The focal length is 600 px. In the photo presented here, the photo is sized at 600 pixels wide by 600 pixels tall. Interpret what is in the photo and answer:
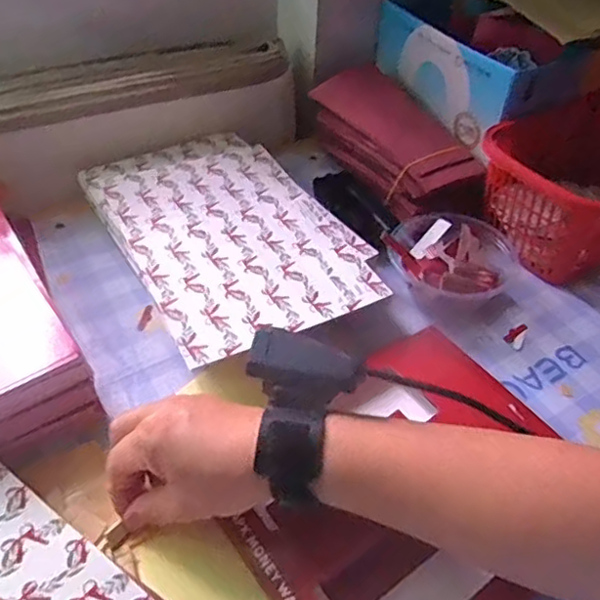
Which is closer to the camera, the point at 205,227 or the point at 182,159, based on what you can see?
the point at 205,227

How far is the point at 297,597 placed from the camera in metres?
0.363

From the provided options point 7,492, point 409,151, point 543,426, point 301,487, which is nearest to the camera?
point 301,487

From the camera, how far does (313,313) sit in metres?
0.481

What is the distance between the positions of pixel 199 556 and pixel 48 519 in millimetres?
94

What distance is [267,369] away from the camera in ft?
1.245

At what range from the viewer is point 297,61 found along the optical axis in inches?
28.54

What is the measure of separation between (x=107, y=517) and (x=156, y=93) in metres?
0.391

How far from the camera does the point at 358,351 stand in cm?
53.2

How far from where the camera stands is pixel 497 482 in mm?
316

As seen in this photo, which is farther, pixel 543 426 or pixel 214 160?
pixel 214 160

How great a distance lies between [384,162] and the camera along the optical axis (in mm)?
613

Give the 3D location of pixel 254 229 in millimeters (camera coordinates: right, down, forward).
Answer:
(-41, -67, 553)

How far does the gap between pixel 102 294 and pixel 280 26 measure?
40.9 cm

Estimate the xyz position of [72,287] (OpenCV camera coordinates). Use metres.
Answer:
(-0.204, -0.013, 0.554)

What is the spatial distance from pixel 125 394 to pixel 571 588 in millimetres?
325

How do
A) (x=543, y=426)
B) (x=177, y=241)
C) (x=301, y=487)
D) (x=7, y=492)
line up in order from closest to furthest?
1. (x=301, y=487)
2. (x=7, y=492)
3. (x=543, y=426)
4. (x=177, y=241)

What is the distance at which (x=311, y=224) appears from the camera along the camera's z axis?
560mm

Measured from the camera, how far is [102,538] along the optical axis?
15.38 inches

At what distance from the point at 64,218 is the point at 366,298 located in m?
0.335

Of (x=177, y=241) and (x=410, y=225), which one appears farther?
(x=410, y=225)

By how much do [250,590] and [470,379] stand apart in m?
0.212

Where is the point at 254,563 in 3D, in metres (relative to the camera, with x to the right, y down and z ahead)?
(-0.027, 0.159, 0.383)
